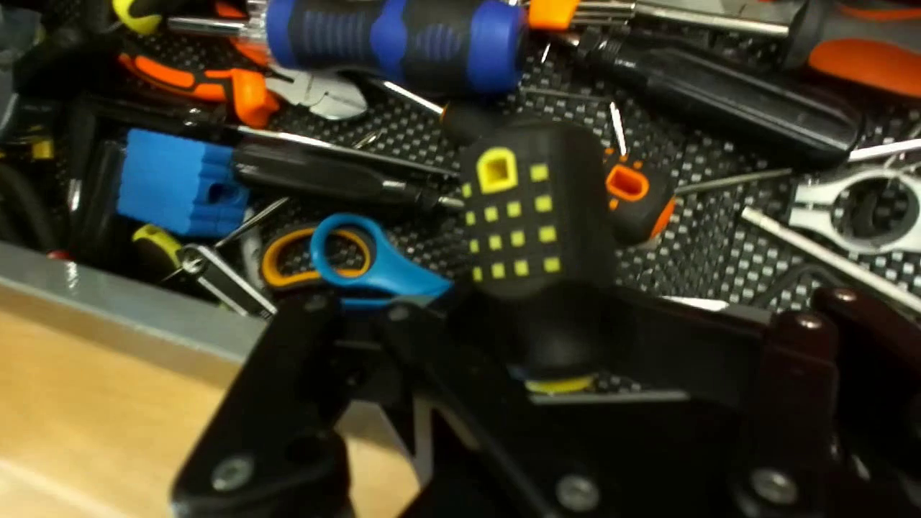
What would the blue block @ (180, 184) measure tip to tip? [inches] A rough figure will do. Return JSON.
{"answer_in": 3}

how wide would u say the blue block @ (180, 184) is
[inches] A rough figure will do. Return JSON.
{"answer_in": 2}

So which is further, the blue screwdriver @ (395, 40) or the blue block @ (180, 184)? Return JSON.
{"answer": "blue block"}

